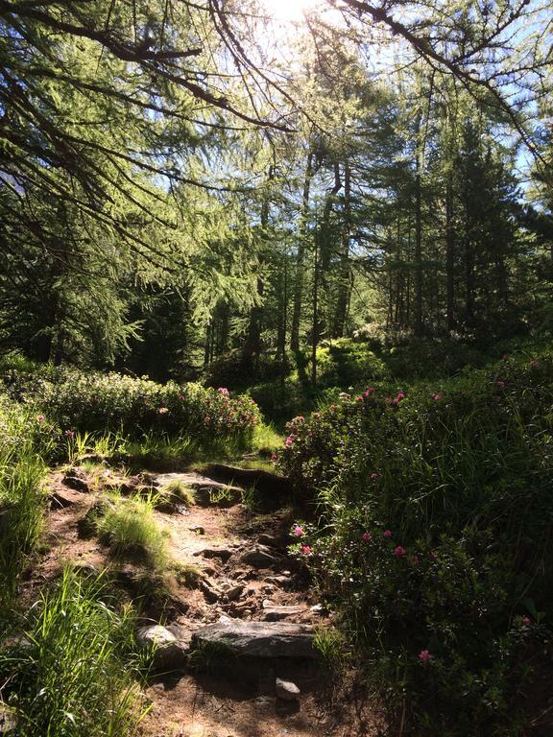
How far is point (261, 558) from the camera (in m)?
3.850
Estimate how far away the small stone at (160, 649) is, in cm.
250.0
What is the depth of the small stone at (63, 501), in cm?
384.2
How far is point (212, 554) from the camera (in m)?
3.908
